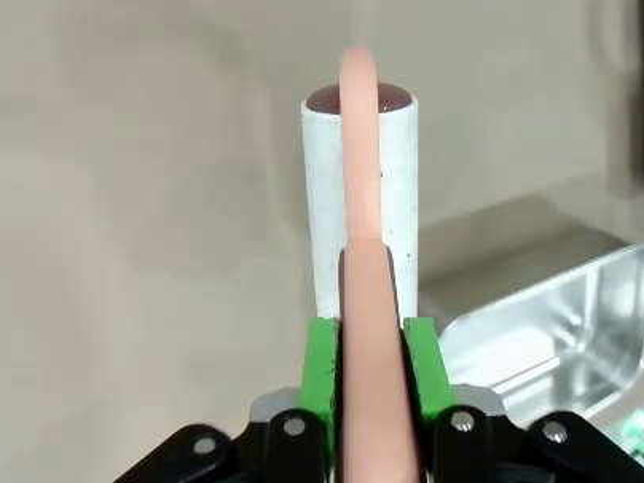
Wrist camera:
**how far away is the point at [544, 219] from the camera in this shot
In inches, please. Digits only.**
14.3

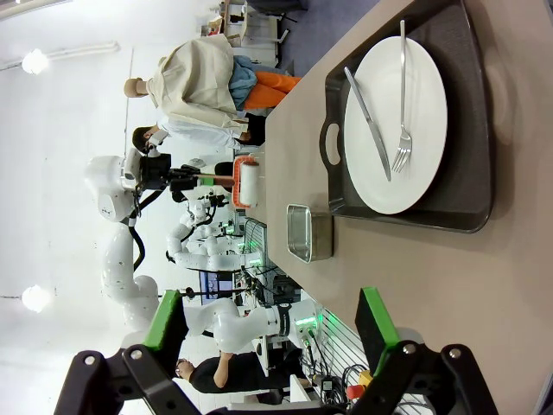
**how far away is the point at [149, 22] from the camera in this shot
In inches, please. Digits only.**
129.8

